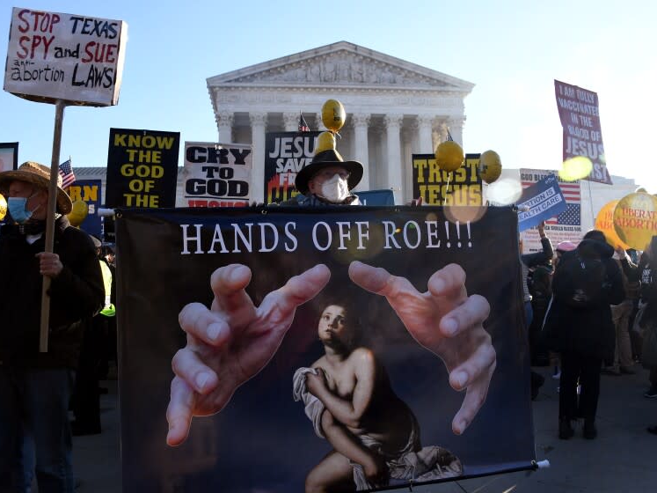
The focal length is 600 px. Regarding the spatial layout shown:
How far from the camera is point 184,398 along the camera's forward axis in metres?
2.69

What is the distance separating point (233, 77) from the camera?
44.1m

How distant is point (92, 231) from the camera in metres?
10.9

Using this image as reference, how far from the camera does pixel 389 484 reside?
110 inches

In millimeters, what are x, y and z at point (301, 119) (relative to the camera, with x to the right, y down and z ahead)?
(-570, -2654, 12441)

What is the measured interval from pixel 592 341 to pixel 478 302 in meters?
2.20

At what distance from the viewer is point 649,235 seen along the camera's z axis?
7.22 meters

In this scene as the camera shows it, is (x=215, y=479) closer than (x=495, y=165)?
Yes

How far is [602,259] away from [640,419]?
63.2 inches

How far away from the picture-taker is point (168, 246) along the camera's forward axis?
2.76m

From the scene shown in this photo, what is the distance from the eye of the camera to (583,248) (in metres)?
5.01

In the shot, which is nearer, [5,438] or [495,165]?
[5,438]

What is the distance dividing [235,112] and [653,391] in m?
40.7

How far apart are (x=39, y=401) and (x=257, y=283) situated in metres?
1.10

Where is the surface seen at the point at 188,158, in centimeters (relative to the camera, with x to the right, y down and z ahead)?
(-201, -127, 853)

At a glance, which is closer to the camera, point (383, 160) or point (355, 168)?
point (355, 168)

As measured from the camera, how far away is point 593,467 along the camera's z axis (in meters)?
4.00

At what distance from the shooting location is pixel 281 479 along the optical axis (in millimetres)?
2744

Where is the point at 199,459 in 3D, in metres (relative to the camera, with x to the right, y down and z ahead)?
(-0.58, 0.96, 2.68)

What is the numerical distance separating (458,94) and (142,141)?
135 ft

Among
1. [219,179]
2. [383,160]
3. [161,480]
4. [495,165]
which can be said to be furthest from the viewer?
[383,160]

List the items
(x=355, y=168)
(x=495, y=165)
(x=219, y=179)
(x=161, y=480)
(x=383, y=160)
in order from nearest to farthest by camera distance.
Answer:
(x=161, y=480), (x=355, y=168), (x=495, y=165), (x=219, y=179), (x=383, y=160)

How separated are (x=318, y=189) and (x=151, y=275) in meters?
1.42
